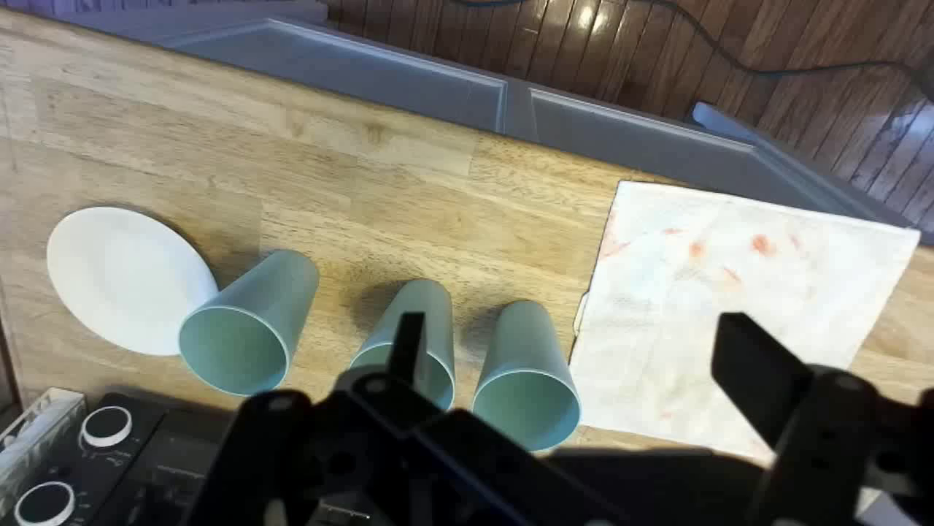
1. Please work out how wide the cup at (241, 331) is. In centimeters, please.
8.1cm or so.
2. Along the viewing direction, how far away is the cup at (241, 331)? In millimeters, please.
Approximately 486mm.
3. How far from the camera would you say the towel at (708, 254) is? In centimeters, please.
48.8cm, roughly.
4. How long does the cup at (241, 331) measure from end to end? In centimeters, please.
I'd guess 12.3cm.
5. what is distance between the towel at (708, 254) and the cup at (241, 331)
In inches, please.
Best guess: 17.0in.
